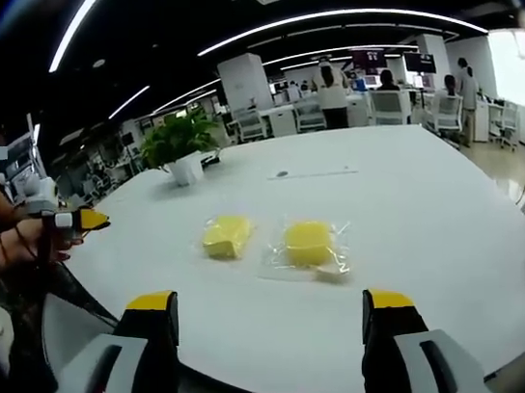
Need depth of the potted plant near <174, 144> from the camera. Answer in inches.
28.0 in
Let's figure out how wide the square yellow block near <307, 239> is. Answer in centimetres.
7.4 cm
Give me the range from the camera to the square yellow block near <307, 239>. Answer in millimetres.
324 mm
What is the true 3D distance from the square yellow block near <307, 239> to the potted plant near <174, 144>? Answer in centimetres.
64.8 cm
